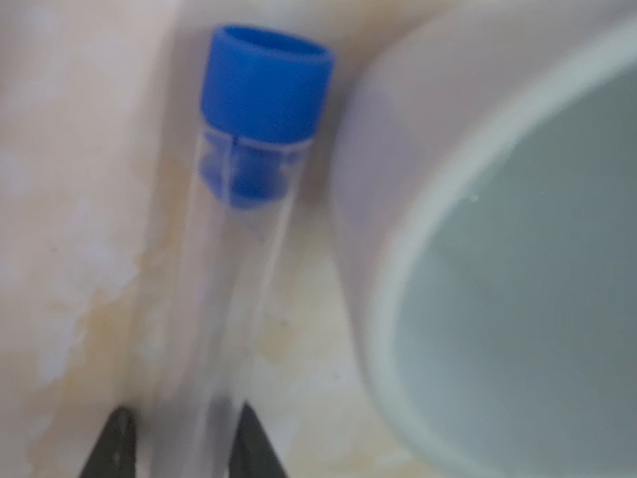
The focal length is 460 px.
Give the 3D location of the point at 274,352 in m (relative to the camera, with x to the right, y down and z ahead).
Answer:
(-0.009, 0.020, 0.092)

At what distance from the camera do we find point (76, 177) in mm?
65

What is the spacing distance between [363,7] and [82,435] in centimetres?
9.2

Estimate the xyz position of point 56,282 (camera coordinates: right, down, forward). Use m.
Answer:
(-0.045, 0.008, 0.073)

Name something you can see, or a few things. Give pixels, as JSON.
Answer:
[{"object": "flat test tube", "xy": [238, 257]}, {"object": "small white dish", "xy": [379, 257]}]

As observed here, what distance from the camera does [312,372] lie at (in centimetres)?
9.7

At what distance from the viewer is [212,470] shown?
3.90 inches

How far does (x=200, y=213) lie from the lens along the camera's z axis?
7.0 centimetres

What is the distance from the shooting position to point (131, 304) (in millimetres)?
79

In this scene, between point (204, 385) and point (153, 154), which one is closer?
point (153, 154)

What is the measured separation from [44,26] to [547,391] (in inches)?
2.83

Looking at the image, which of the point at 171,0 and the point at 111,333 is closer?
the point at 171,0

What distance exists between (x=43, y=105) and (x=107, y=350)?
0.046m

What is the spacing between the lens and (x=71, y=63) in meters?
0.056

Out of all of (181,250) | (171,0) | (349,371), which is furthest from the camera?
(349,371)

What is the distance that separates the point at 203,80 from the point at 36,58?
0.024 metres

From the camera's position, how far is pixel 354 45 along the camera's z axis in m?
0.066

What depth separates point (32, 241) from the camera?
68mm
